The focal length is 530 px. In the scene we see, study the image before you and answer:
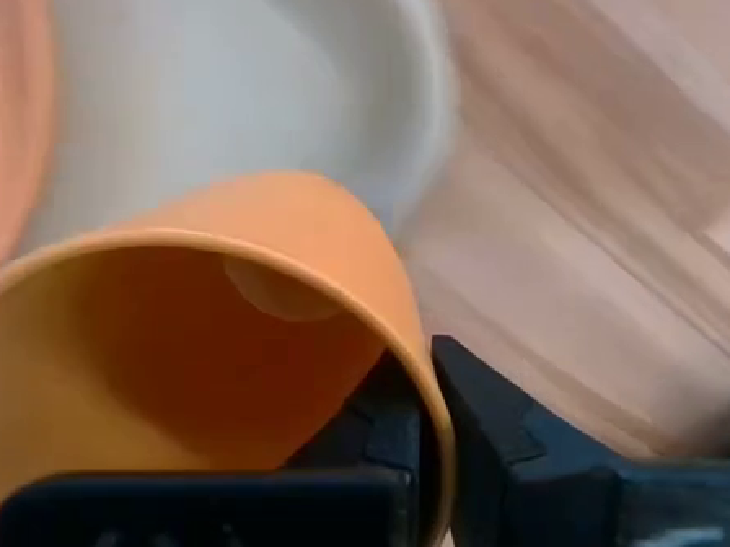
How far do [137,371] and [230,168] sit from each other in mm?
110

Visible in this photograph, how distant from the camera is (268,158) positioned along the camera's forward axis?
209 mm

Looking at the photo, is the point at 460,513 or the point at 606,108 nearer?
the point at 460,513

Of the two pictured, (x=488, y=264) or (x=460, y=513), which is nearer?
(x=460, y=513)

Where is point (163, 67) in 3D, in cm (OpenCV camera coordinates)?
(-7.7, -7.9, 20.2)

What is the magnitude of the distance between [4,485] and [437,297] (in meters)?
0.166

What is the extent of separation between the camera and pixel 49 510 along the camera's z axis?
1.37 inches

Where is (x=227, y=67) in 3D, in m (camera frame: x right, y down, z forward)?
(-0.052, -0.078, 0.201)

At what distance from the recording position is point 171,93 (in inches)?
8.05

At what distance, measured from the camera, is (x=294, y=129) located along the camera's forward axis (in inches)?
8.07

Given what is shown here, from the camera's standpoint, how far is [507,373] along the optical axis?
0.231 meters

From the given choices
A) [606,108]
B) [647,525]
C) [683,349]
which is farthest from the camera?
[683,349]

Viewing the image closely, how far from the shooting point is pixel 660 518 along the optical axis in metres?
0.034

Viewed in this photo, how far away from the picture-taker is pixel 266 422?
132 millimetres

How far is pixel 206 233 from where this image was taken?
66 millimetres

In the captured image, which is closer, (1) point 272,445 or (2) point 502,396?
(2) point 502,396

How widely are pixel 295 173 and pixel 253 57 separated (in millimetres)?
46

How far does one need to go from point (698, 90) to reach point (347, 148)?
13.5cm

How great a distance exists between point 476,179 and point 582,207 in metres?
0.044

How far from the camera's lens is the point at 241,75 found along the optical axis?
7.92 inches

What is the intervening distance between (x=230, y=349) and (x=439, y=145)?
0.362 ft

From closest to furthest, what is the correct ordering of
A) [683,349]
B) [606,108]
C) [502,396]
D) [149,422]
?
1. [502,396]
2. [149,422]
3. [606,108]
4. [683,349]

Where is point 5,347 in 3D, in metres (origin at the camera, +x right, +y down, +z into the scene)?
(-0.056, 0.012, 0.083)
